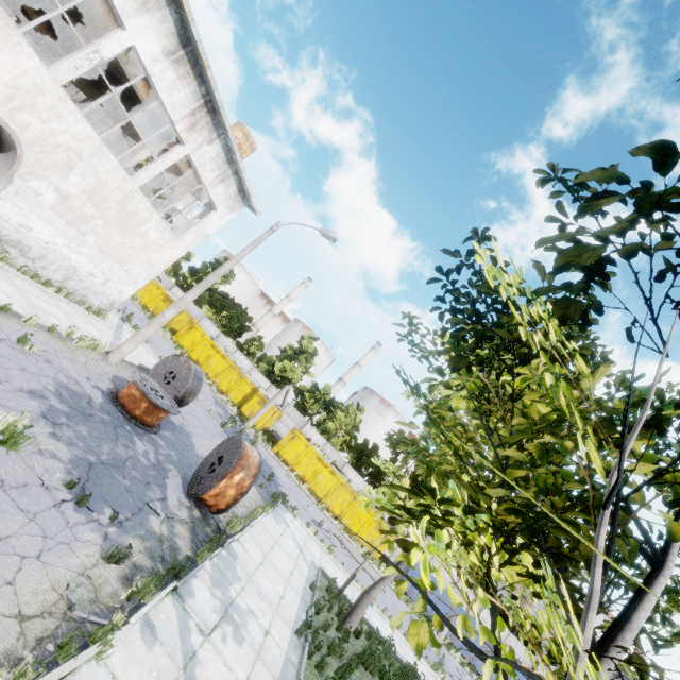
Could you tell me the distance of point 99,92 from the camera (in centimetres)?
2194

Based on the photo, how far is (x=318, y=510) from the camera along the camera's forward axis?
2428cm

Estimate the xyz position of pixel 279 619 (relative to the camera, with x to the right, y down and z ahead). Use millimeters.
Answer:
(-1490, 6948, 8438)

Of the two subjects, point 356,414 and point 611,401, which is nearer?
point 611,401

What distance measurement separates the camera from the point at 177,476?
10109 millimetres

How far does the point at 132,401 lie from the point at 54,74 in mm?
9814

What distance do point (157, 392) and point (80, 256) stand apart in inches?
290

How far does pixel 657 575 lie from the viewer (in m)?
3.19

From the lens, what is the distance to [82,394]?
30.4 feet

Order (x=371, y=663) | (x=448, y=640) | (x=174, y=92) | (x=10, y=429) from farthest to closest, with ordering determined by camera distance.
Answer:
(x=448, y=640) → (x=174, y=92) → (x=371, y=663) → (x=10, y=429)

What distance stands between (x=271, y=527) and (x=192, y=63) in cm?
1762

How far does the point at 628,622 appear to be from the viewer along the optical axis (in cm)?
309

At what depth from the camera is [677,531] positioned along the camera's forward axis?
7.52 feet

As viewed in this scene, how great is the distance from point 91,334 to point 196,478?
8.35 metres

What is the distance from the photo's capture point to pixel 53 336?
10.8 m

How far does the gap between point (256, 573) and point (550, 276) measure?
10395 mm

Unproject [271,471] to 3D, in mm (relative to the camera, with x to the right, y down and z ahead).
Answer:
(-4362, 8352, 21641)

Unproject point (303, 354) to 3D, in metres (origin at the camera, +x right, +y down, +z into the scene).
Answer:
(-4.55, 1.78, 42.22)

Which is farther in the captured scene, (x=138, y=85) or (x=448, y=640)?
(x=448, y=640)

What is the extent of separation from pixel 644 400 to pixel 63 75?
1522 cm

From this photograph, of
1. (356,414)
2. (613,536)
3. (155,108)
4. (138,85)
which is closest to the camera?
(613,536)

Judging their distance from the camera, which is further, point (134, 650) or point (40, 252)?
point (40, 252)

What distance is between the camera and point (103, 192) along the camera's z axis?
13.1 metres
